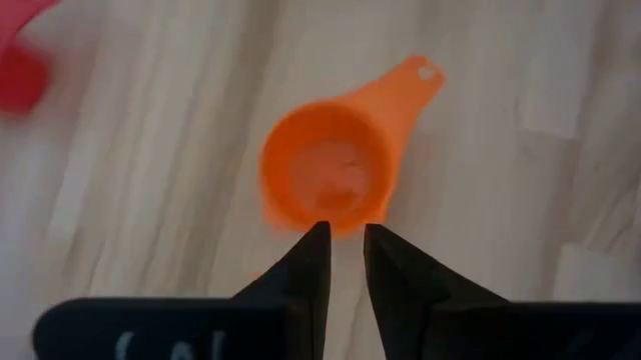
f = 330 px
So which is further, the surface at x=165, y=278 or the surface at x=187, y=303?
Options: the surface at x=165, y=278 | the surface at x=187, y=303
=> the surface at x=165, y=278
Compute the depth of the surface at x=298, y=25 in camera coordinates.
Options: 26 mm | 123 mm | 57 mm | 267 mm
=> 267 mm
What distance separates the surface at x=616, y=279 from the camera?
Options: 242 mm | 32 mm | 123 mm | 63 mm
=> 242 mm
